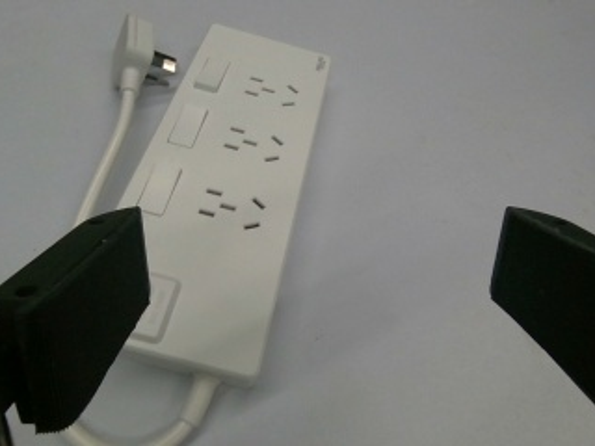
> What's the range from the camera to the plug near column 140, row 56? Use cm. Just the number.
23.6
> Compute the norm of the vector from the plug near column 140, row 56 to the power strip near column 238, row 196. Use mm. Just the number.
108
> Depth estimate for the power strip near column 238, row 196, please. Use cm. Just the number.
20.8
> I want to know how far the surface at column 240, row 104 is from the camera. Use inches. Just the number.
9.4
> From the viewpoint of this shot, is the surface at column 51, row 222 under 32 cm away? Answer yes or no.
Yes
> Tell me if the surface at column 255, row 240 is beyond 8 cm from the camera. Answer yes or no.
Yes
